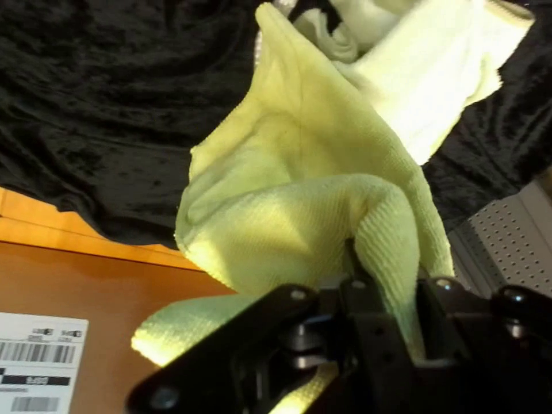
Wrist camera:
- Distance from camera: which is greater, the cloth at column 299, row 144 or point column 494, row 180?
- Point column 494, row 180.
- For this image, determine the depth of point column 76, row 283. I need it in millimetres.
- 472mm.
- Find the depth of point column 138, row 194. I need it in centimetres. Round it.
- 43cm.
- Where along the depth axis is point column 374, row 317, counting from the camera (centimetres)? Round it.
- 10cm.
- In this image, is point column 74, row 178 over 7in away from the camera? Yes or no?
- Yes.
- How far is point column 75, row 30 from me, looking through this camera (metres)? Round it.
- 0.30m.
